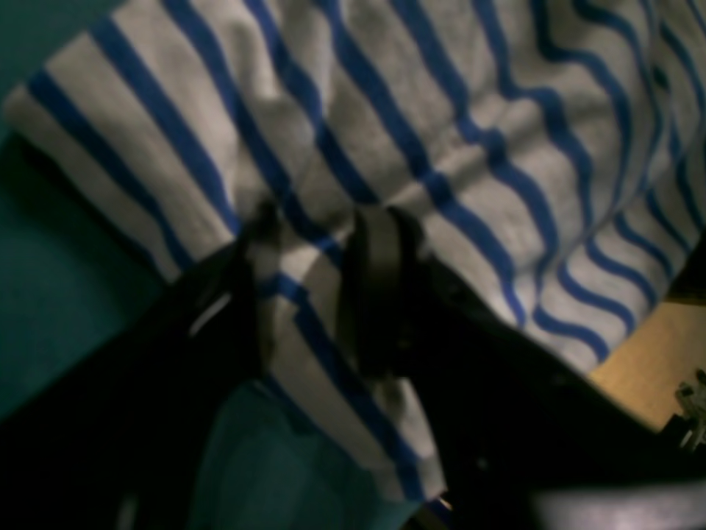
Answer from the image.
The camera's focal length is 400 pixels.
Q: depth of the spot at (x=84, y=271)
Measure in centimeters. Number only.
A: 10.3
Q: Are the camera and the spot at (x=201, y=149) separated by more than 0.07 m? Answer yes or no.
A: yes
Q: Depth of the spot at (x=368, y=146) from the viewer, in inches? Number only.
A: 4.7
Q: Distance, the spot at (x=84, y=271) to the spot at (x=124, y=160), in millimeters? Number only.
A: 34
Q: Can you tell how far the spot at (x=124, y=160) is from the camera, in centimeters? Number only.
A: 9.2
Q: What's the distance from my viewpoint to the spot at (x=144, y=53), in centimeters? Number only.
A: 9.1
